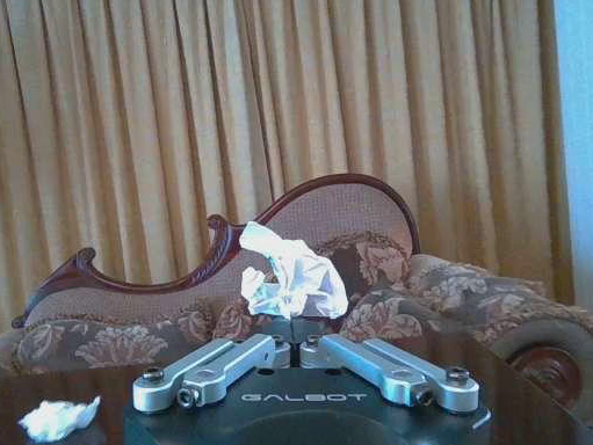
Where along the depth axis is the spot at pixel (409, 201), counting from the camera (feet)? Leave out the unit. 8.0
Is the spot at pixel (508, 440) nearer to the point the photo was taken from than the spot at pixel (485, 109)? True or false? True
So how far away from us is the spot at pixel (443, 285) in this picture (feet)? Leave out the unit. 4.6
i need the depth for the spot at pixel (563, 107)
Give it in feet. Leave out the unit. 6.7
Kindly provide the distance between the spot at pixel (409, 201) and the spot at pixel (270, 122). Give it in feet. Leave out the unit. 2.7
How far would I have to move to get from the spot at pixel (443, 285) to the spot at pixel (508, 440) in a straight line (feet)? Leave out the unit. 3.3
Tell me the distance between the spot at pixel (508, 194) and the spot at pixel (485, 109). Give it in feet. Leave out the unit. 1.5
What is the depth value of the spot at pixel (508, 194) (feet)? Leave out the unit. 8.2
